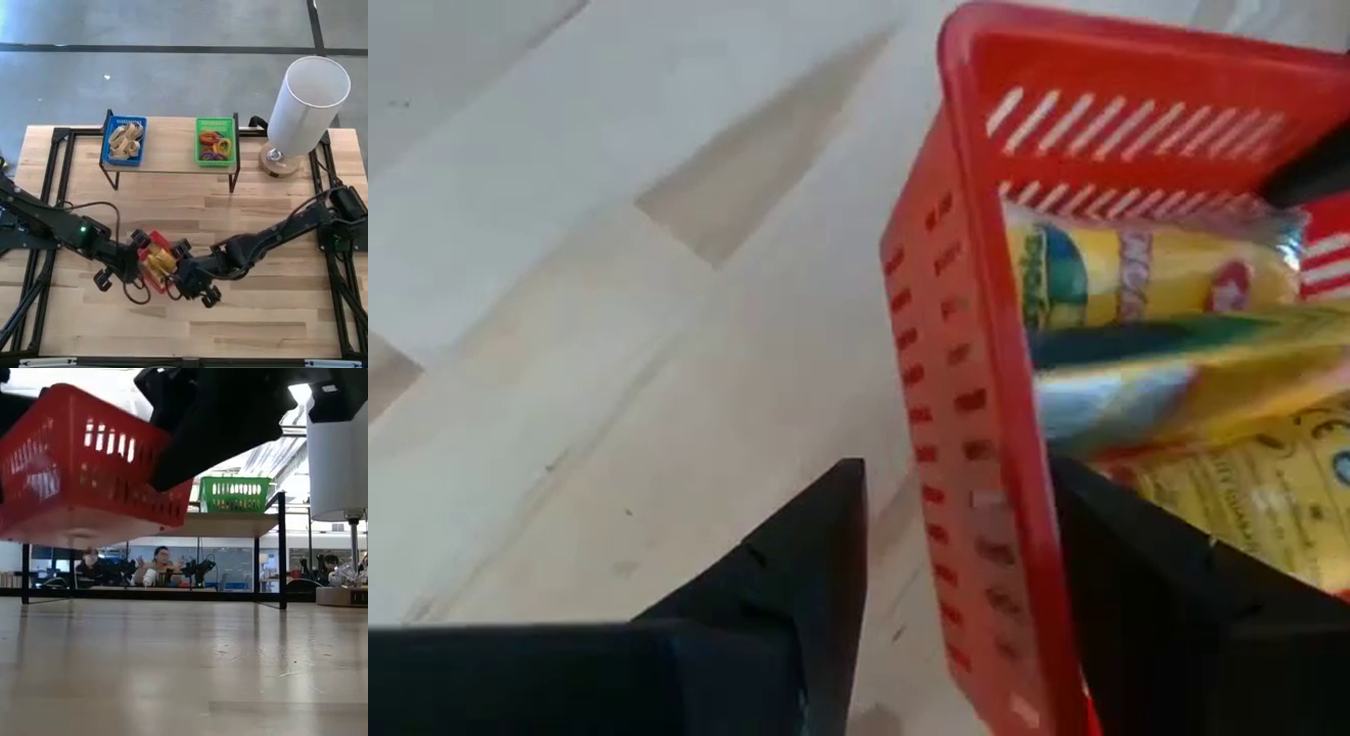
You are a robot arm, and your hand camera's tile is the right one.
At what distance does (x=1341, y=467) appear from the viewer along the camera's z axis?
0.403 feet

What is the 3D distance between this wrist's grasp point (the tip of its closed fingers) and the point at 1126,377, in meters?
0.032

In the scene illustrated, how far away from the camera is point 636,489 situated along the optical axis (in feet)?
0.604

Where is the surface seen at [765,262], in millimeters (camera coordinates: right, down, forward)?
(-28, -32, 207)

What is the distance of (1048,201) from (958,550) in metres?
0.072

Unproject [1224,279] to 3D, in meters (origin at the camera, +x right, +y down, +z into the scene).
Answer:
(0.076, -0.019, 0.133)

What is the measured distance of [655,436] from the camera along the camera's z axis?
0.188m

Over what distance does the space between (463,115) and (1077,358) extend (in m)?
0.182

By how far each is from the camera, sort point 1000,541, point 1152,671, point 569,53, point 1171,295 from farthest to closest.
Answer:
point 569,53 > point 1171,295 > point 1000,541 > point 1152,671

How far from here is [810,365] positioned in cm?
20.4

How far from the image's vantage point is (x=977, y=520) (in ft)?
0.334

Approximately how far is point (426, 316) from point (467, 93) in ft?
0.214

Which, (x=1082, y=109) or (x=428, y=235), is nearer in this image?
(x=1082, y=109)

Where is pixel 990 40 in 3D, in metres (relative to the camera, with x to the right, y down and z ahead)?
(0.019, -0.046, 0.092)

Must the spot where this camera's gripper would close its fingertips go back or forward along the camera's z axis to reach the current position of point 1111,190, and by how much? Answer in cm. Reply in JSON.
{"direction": "forward", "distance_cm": 2.7}

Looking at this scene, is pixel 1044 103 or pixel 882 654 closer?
pixel 1044 103

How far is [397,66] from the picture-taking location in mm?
189

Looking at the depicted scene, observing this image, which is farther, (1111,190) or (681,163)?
(681,163)

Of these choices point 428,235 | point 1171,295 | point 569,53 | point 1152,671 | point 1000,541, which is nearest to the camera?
point 1152,671

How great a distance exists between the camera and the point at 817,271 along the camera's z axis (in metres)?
0.211

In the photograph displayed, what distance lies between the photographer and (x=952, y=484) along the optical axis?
0.112m

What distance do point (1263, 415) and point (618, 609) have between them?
6.34 inches

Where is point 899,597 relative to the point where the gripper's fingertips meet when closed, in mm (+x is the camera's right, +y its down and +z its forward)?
(-6, 50, 89)

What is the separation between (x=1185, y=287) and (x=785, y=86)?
0.149 meters

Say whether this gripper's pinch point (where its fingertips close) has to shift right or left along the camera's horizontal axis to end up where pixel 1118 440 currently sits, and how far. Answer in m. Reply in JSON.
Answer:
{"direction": "right", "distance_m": 0.029}

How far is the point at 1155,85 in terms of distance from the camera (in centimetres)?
10.7

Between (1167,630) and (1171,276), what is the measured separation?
0.270 feet
